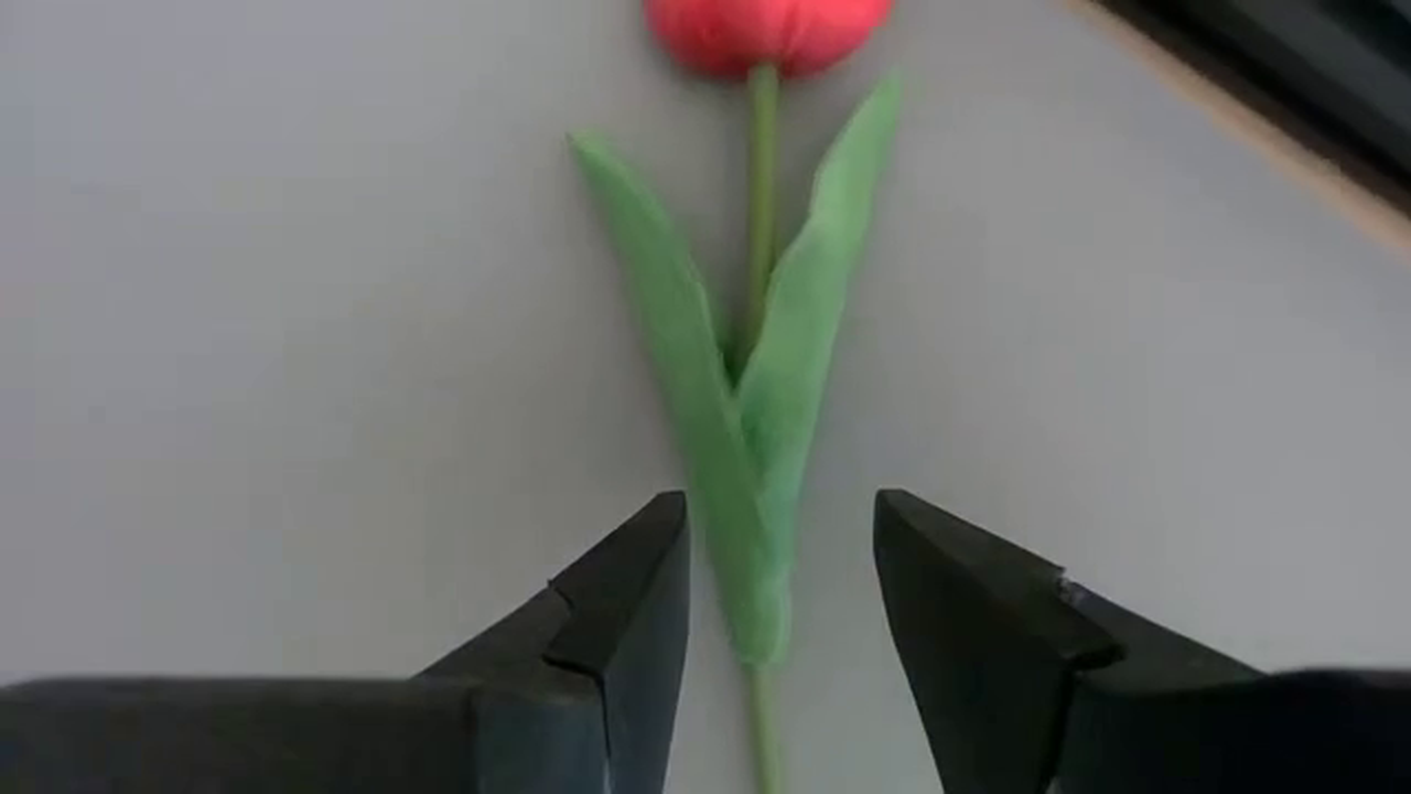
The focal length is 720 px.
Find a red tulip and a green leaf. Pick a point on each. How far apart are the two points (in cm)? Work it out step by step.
Red tulip: at (722, 34), depth: about 11.0 cm
Green leaf: at (669, 294), depth: about 12.3 cm
Difference in the image plane: about 3.9 cm
Depth difference = 12.3 - 11.0 = 1.3 cm
Straight-line distance = sqrt(difference in the image plane^2 + depth difference^2) = sqrt(3.9^2 + 1.3^2) = 4.1 cm
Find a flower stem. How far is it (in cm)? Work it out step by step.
Position in the image: (766, 73)
Opposite edges: (753, 350), (766, 66)
Span in the image = sqrt((766 - 753)^2 + (350 - 66)^2) = 284 px
Physical span: about 4.7 cm
Depth = focal length * physical span / span in the image = 720 * 4.7 / 284 = 11.9 cm
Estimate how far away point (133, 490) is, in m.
0.130
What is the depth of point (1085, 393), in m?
0.143
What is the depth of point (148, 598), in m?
0.135
